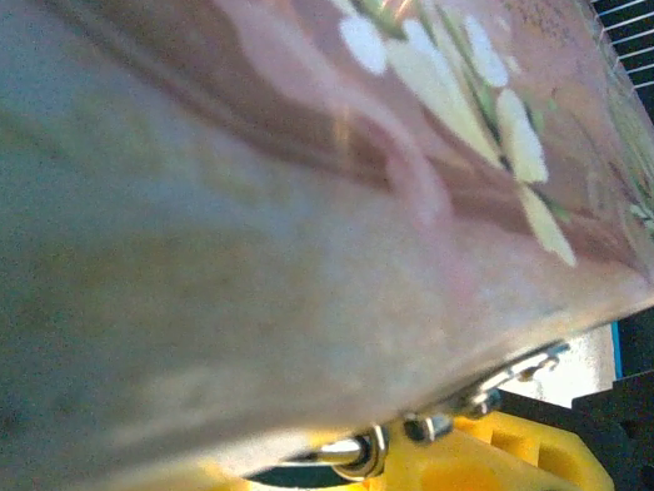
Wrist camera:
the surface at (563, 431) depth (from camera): 0.12 m
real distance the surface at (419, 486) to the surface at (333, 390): 0.02 m
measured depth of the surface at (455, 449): 0.07 m
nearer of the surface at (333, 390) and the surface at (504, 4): The surface at (333, 390)
